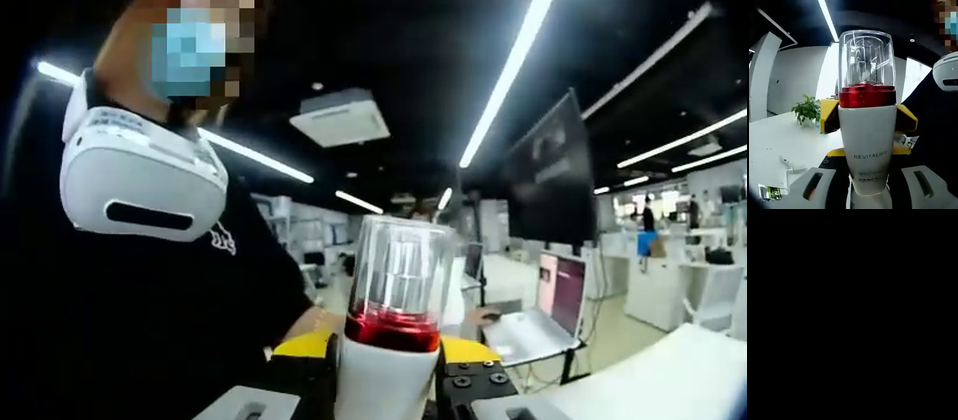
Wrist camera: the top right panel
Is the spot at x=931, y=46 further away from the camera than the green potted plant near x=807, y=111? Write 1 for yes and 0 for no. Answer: 1
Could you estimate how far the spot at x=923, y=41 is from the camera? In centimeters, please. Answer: 144.7 centimeters.
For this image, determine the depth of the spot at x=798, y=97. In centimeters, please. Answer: 249.8 centimeters.
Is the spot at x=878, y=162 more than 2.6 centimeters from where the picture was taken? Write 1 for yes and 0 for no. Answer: 1
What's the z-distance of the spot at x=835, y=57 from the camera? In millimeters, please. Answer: 2450 millimeters.
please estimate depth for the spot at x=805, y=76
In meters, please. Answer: 2.468 meters.
